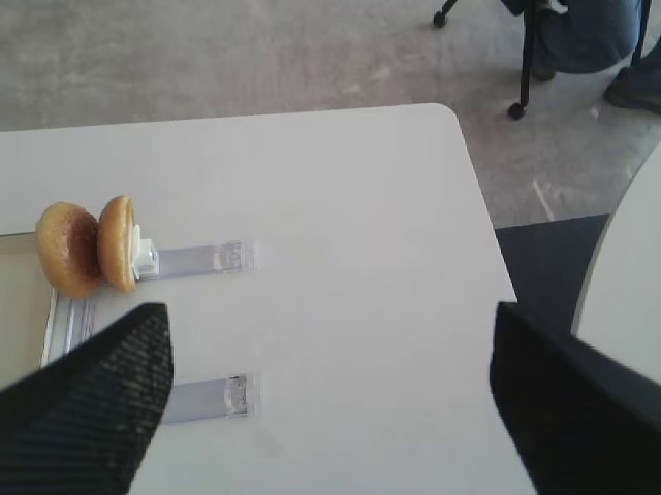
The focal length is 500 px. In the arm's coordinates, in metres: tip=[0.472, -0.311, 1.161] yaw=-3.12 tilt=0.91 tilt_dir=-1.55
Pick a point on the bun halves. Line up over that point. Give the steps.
Bun halves: pixel (88, 246)
Where the gripper would land: (326, 475)
Offset right in the image ≈ -0.226 m
Offset up in the image ≈ 0.189 m
Image right, in the arm's axes = (cos(yaw), sin(yaw)) = (cos(-3.12), sin(-3.12)) = (-1.000, -0.022)
Image up, in the arm's axes = (-sin(yaw), cos(yaw)) = (0.022, -1.000)
Move = offset right × image right + offset up × image up = -0.226 × (-1.000, -0.022) + 0.189 × (0.022, -1.000) = (0.230, -0.184) m
Goal = tip + move = (0.472, -0.311) + (0.230, -0.184) = (0.702, -0.495) m
Length of the move = √(0.230² + (-0.184)²) = 0.295 m
Already lined up (within 0.02 m)? 0.295 ≥ 0.02, so no
